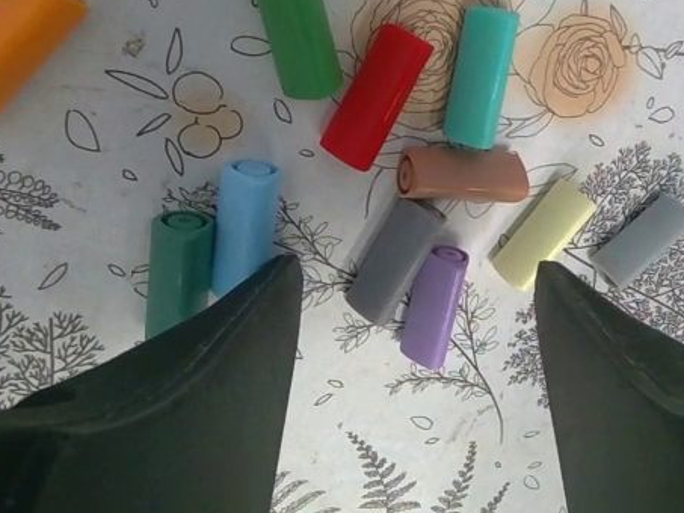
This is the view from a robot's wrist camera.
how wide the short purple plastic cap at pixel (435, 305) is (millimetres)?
around 12 mm
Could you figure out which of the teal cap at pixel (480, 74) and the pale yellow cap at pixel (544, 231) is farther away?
the pale yellow cap
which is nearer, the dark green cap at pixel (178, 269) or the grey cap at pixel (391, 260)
the dark green cap
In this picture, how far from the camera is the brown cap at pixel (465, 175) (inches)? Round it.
around 6 in
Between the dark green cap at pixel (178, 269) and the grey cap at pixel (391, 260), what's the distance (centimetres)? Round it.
around 5 cm
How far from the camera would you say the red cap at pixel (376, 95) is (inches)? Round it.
around 5 in
